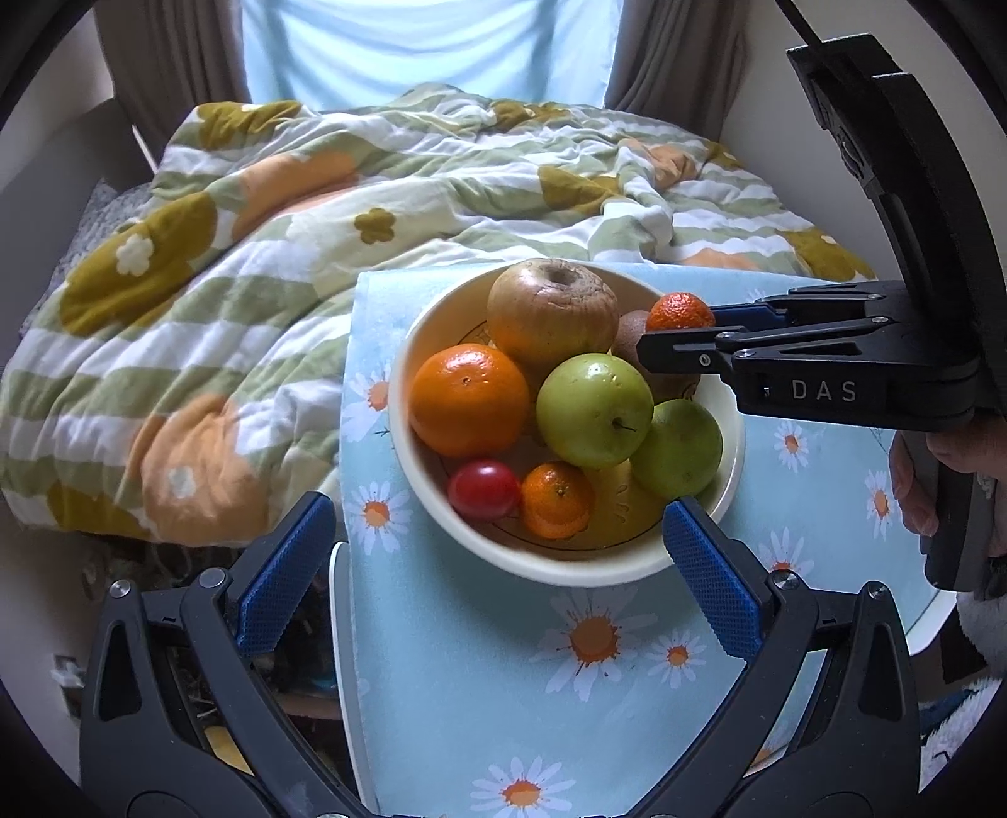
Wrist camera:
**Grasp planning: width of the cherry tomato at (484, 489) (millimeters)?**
About 32 millimeters

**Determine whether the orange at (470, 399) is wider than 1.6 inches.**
Yep

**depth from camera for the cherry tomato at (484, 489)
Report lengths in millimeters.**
About 163 millimeters

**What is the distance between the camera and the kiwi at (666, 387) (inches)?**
About 8.0 inches

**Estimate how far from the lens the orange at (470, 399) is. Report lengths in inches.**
About 6.6 inches

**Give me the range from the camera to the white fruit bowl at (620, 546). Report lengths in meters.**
About 0.177 meters

